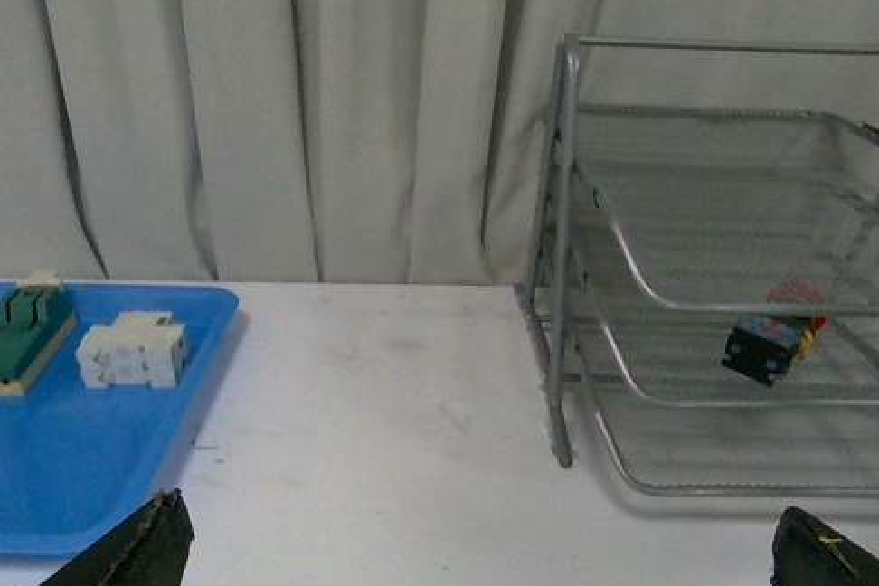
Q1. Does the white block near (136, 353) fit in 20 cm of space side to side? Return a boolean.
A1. true

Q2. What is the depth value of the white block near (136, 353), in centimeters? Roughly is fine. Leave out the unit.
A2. 57

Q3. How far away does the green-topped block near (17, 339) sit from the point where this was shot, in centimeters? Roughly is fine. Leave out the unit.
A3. 58

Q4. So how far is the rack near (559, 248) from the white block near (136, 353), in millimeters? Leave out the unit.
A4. 334

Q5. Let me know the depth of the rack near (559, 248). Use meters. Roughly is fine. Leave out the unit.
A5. 0.51

